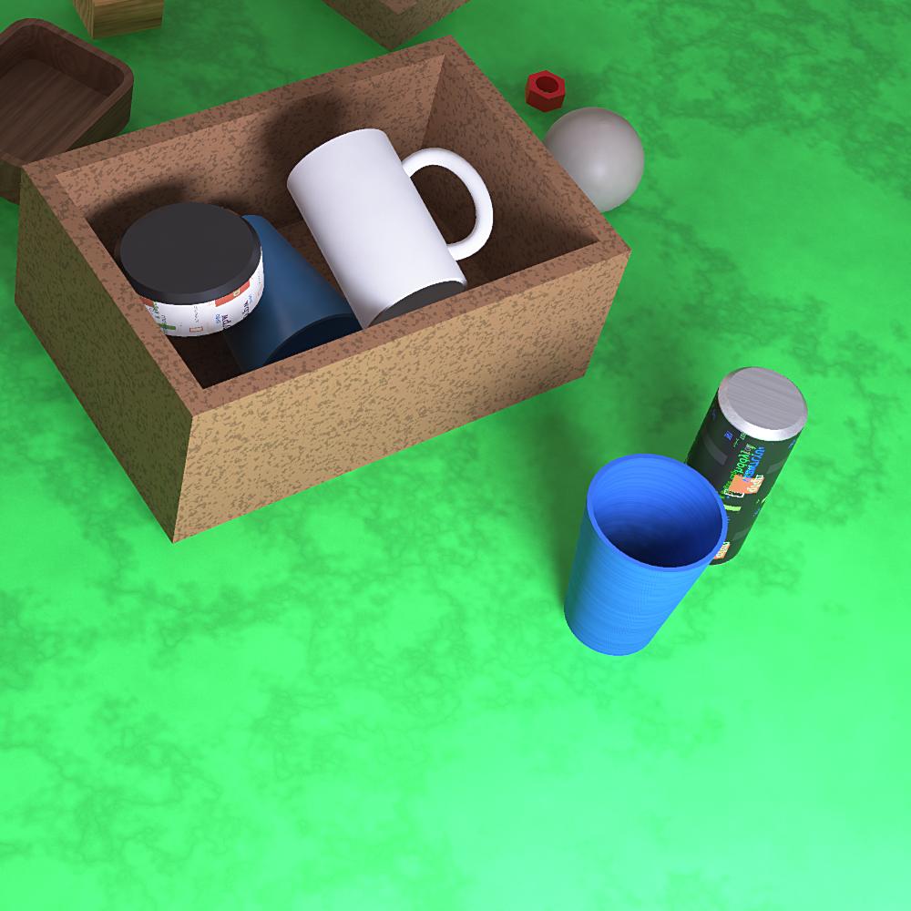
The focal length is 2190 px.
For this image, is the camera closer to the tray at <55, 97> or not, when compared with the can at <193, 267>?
No.
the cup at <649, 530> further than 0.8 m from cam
Yes.
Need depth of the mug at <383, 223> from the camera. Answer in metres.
1.26 m.
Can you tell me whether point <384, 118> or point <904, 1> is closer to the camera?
Point <384, 118>.
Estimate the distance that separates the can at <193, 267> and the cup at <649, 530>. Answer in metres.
0.30 m.
